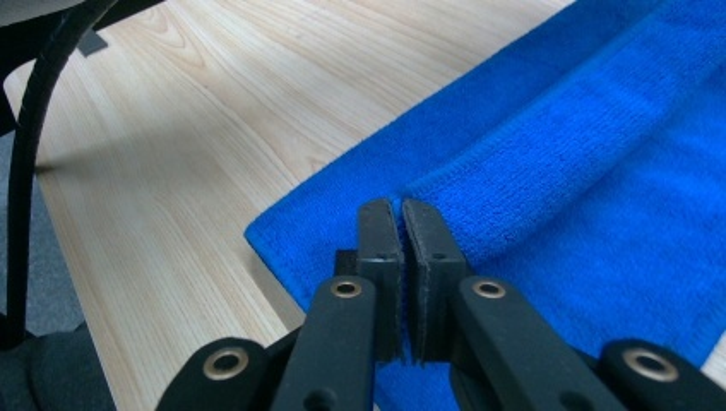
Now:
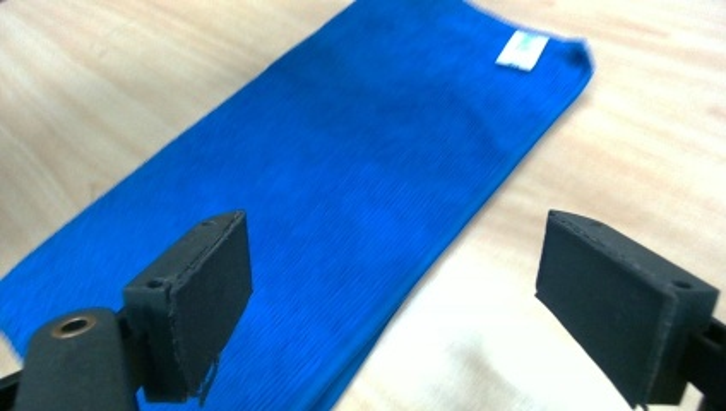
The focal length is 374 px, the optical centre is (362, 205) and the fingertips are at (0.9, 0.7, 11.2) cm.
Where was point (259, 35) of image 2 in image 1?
[464, 31]
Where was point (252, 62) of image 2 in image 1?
[461, 55]
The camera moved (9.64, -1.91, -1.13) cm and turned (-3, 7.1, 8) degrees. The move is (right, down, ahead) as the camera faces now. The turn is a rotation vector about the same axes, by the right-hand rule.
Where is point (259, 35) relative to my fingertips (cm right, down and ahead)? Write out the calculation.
Same point in image 1: (464, 31)
Lens distortion: small
Without the rotation = (464, 31) rotated by (3, -7.1, -8) degrees = (391, 1)
Disparity in x = 391 - 259 = 132 px
Pixels from centre = 391 - 362 = 29 px
Depth = (focal length × move right - pixels from centre × move ahead) / disparity = (374 × 9.64 - 29 × (-1.13)) / 132 = (3605.36 - (-32.77)) / 132 = 3638.13 / 132 = 27.6 cm
Right of the camera ≈ -7.7 cm
Down from the camera ≈ -12.7 cm
From the fingertips = (right, down, depth) - fingertips = (-7.7, -12.7, 27.6) - (0.9, 0.7, 11.2) = (-8.6, -13.4, 16.4) cm
Is that point where the fingertips would close? no
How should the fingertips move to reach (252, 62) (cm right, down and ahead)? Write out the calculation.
Same point in image 1: (461, 55)
Lens distortion: small
Without the rotation = (461, 55) rotated by (3, -7.1, -8) degrees = (392, 26)
Disparity in x = 392 - 252 = 140 px
Pixels from centre = 392 - 362 = 30 px
Depth = (focal length × move right - pixels from centre × move ahead) / disparity = (374 × 9.64 - 30 × (-1.13)) / 140 = (3605.36 - (-33.9)) / 140 = 3639.26 / 140 = 26.0 cm
Right of the camera = (x - centre x) × depth / focal length = (252 - 362) × 26.0 / 374 = -7.6 cm
Down from the camera = (y - centre y) × depth / focal length = (62 - 205) × 26.0 / 374 = -9.9 cm
From the fingertips = (right, down, depth) - fingertips = (-7.6, -9.9, 26.0) - (0.9, 0.7, 11.2) = (-8.5, -10.6, 14.8) cm
Is that point where the fingertips would close? no
